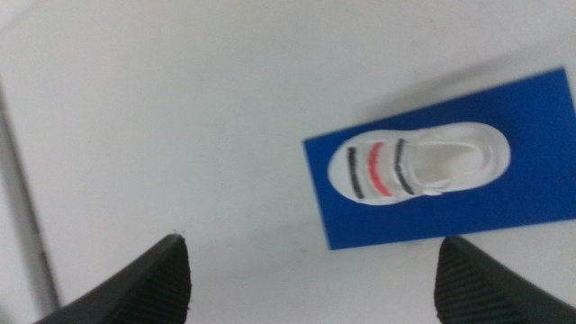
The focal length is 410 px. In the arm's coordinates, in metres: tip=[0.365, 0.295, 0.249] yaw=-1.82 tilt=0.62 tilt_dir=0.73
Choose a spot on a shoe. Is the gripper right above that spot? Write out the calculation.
Shoe: at (392, 166)
Spot straight below the gripper: (448, 196)
Error right in the picture ≈ -0.037 m
Error up in the picture ≈ 0.023 m
Picture right, in the arm's axes = (cos(yaw), sin(yaw)) = (cos(-1.82), sin(-1.82)) = (-0.247, -0.969)
Picture up, in the arm's axes = (-sin(yaw), cos(yaw)) = (0.969, -0.247)
Move = error right * picture right + error up * picture up = -0.037 * (-0.247, -0.969) + 0.023 * (0.969, -0.247) = (0.031, 0.030) m
Target = tip + move = (0.365, 0.295) + (0.031, 0.030) = (0.396, 0.325) m
Length of the move = sqrt(0.031^2 + 0.030^2) = 0.043 m
Lined up (within 0.02 m)? 0.043 >= 0.02, so no
